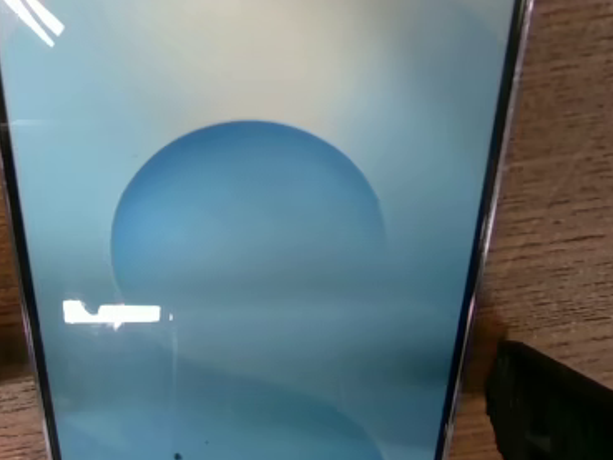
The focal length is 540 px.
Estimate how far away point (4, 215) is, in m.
0.087
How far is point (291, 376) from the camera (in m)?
0.096
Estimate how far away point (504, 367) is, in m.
0.091
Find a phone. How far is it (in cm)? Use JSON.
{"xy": [251, 62], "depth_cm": 7.6}
